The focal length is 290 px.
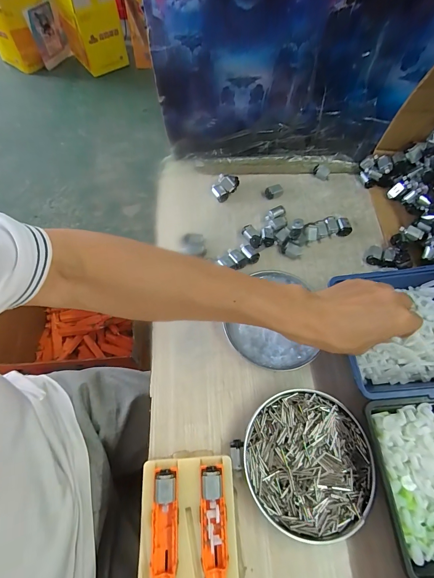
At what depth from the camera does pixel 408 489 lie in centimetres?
27.8

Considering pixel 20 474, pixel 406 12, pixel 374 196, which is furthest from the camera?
pixel 374 196

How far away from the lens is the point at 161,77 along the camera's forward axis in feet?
1.324

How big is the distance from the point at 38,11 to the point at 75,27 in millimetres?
206

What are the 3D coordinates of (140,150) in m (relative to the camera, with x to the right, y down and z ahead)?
(-0.403, -0.728, 1.537)

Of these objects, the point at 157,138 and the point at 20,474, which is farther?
the point at 157,138

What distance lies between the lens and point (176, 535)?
27.7 cm

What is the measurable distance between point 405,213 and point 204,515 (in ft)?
1.673

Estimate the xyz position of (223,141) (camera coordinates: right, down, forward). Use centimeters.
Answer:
(1.1, -25.0, 49.3)

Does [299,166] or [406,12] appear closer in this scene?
[406,12]

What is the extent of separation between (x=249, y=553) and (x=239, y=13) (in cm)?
58.4

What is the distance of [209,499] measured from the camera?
285 millimetres

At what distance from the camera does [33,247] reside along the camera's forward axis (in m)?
0.213

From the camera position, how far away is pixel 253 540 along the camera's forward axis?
291 millimetres

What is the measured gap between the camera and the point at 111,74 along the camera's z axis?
1.830m

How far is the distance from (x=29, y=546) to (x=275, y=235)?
0.458m

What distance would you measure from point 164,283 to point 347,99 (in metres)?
0.417

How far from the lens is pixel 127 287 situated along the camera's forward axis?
0.792 ft

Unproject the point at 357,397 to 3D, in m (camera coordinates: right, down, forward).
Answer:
(0.165, 0.128, 0.346)

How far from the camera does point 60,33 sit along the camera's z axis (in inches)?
63.87

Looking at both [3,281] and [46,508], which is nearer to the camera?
[3,281]

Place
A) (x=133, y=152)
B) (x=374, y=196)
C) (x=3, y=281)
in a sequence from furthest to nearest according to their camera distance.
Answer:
(x=133, y=152) → (x=374, y=196) → (x=3, y=281)

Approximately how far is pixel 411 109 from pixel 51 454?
2.159ft
